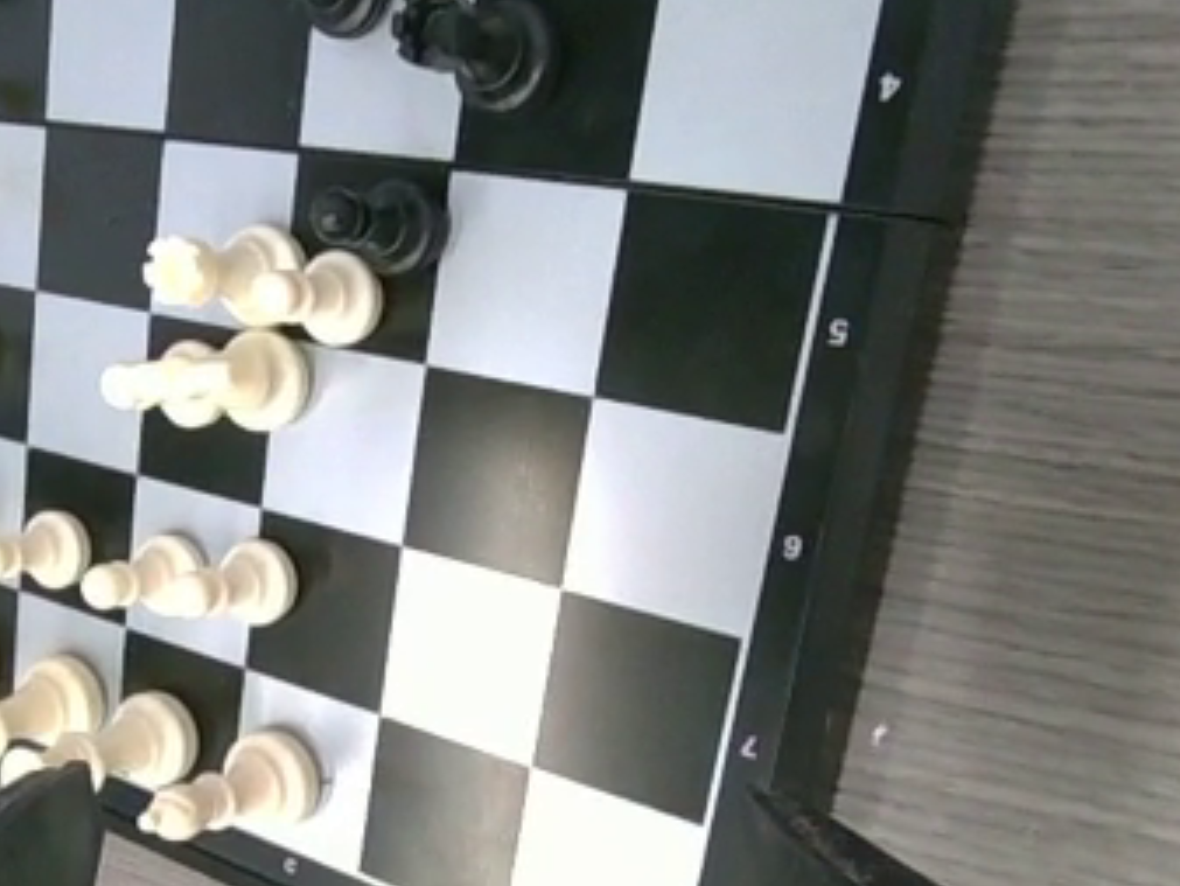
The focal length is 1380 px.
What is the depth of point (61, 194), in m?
0.269
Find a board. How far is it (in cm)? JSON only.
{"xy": [572, 506], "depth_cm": 22.1}
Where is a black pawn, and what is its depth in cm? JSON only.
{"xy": [393, 225], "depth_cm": 22.0}
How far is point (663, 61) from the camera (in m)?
0.201
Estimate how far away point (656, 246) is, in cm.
20.7
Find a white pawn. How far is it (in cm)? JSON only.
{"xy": [267, 786], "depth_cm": 25.3}
